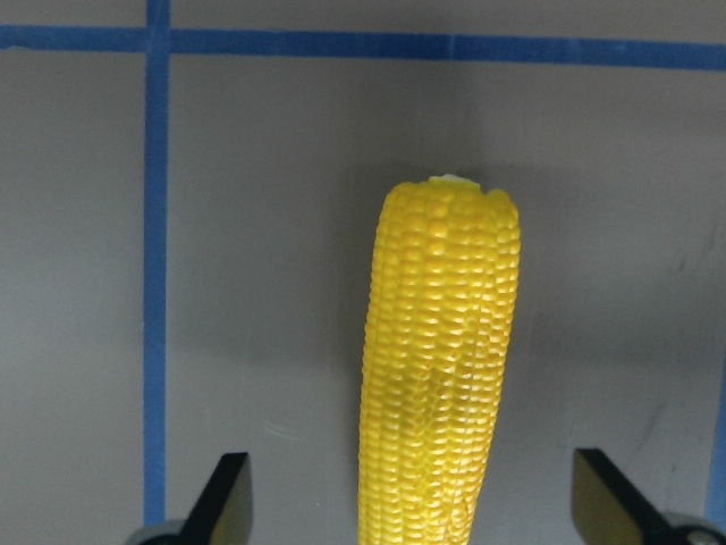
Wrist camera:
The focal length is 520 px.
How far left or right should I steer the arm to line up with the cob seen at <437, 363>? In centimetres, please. Approximately 1.1 centimetres to the right.
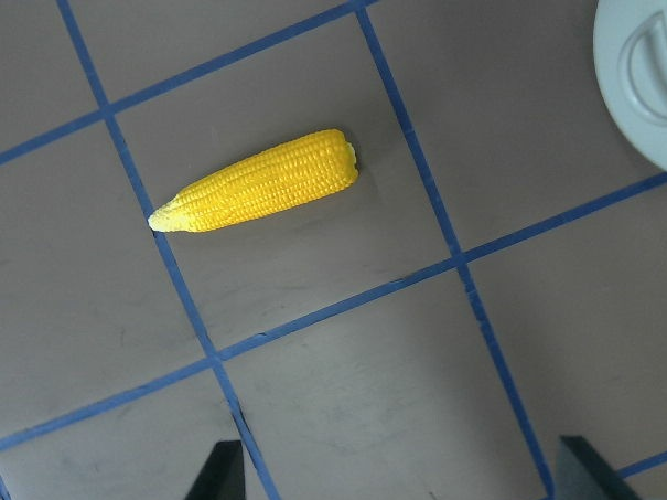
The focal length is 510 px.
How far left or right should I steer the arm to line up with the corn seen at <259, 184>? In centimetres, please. Approximately 9.0 centimetres to the left.
